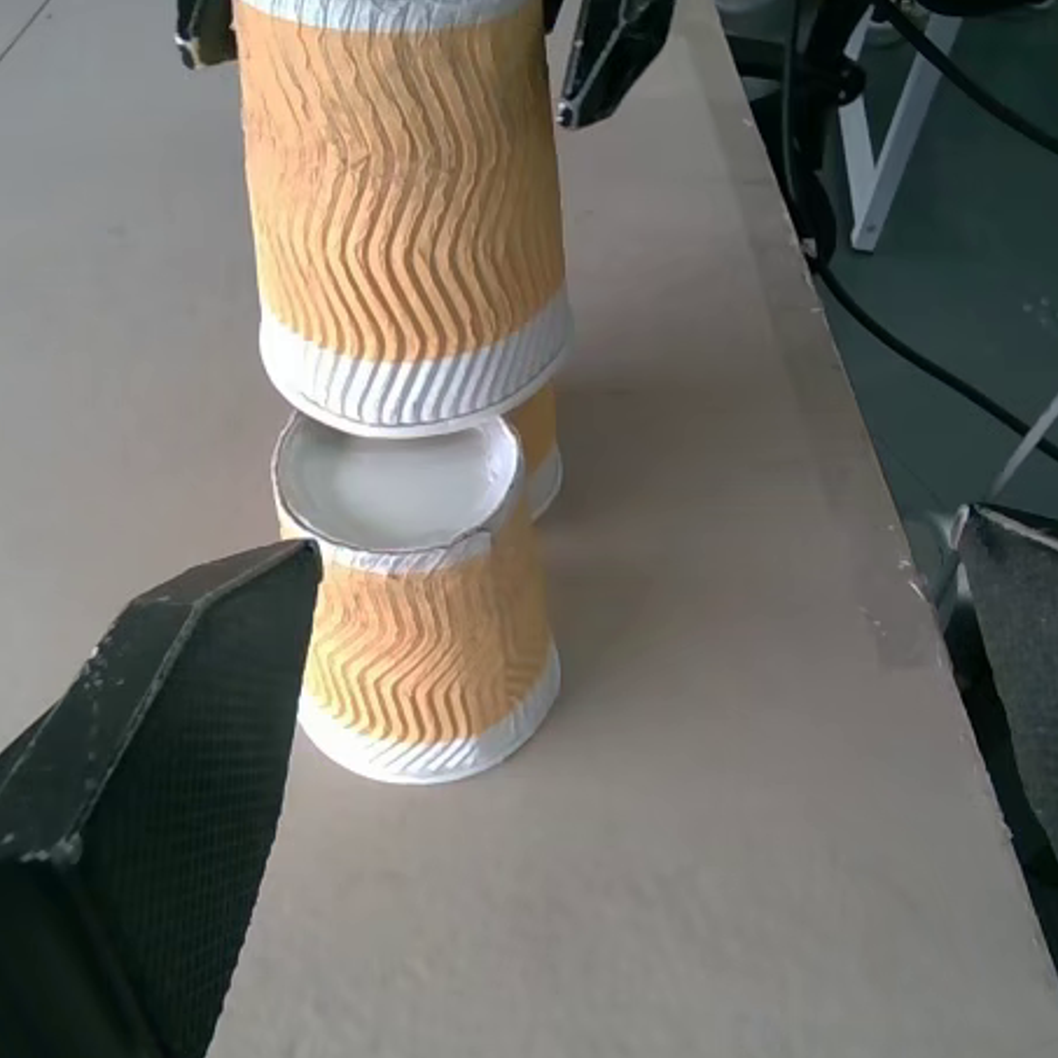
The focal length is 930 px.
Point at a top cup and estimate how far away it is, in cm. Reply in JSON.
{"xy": [398, 94], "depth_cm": 14.5}
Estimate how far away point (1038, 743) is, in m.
0.081
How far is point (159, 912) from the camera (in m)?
0.064
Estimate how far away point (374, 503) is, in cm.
18.5
